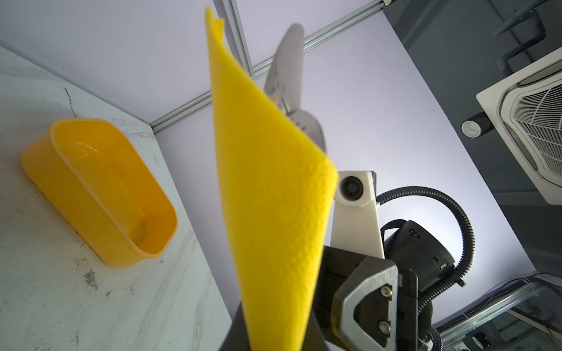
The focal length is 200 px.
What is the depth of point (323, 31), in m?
0.73
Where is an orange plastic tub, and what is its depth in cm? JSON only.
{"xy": [85, 165], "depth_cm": 36.1}
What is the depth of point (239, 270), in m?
0.07
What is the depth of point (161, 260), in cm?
43.8
